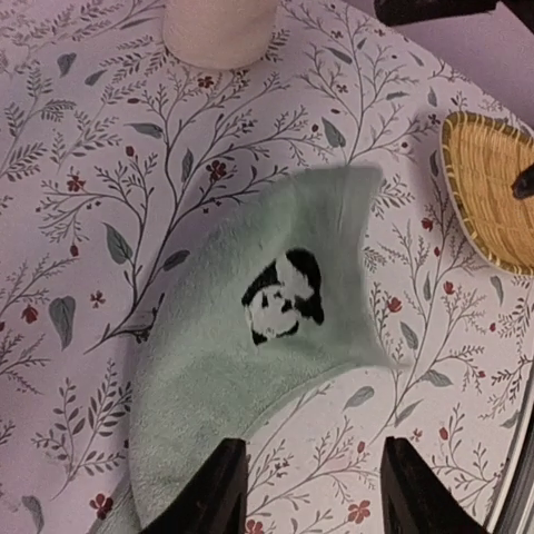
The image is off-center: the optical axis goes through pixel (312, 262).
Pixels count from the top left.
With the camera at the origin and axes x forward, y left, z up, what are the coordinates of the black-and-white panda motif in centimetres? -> (24.0, 1.9, -2.3)
